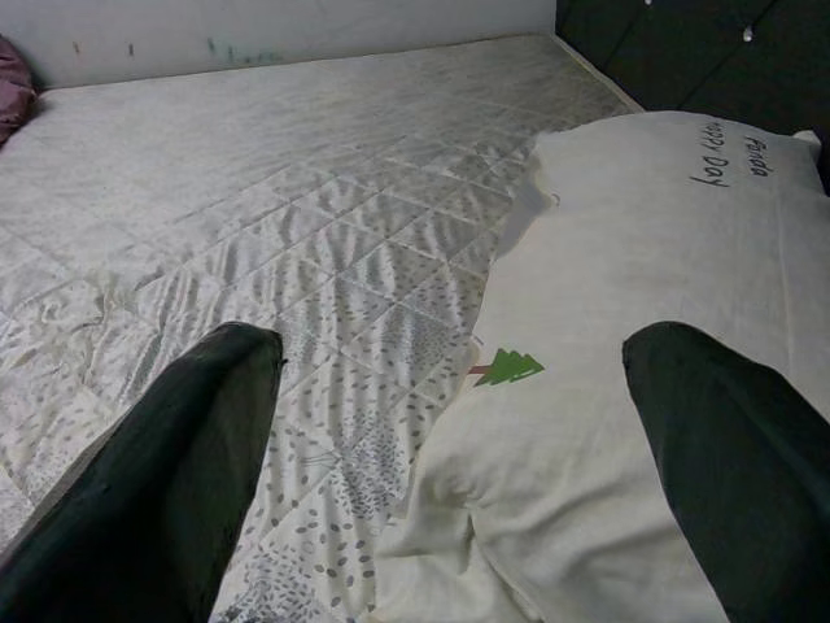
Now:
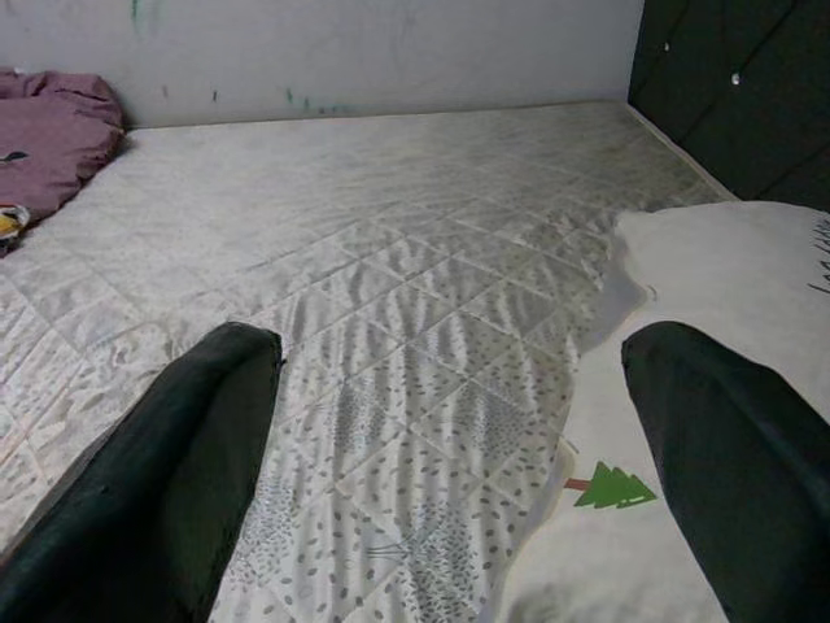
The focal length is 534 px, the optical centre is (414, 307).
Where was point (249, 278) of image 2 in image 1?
[178, 228]
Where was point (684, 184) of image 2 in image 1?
[606, 109]
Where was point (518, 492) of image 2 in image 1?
[442, 396]
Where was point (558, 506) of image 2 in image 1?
[461, 390]
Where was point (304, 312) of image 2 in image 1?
[235, 255]
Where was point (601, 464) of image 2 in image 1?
[500, 350]
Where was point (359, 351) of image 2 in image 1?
[291, 286]
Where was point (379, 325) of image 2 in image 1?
[310, 261]
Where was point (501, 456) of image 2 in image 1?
[426, 367]
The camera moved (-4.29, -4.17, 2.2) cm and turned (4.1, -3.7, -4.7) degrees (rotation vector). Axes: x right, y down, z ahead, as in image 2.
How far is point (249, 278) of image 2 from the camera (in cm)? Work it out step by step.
In image 1: (178, 228)
Lens distortion: small
Corrected for the turn = (178, 228) rotated by (-4.1, 3.7, 4.7) degrees = (225, 251)
Shift in y = 251 − 278 = -27 px
Pixels from centre = 251 − 307 = -56 px
Depth = (focal length × move down − pixels from centre × move ahead) ÷ shift = (534 × (-4.17) − (-56) × 2.2) ÷ (-27) = (-2226.78 − (-123.2)) ÷ (-27) = -2103.58 ÷ (-27) = 77.9 cm
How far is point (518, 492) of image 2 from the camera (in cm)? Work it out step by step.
In image 1: (442, 396)
Lens distortion: small
Corrected for the turn = (442, 396) rotated by (-4.1, 3.7, 4.7) degrees = (468, 440)
Shift in y = 440 − 492 = -52 px
Pixels from centre = 440 − 307 = 133 px
Depth = (focal length × move down − pixels from centre × move ahead) ÷ shift = (534 × (-4.17) − 133 × 2.2) ÷ (-52) = (-2226.78 − 292.6) ÷ (-52) = -2519.38 ÷ (-52) = 48.4 cm
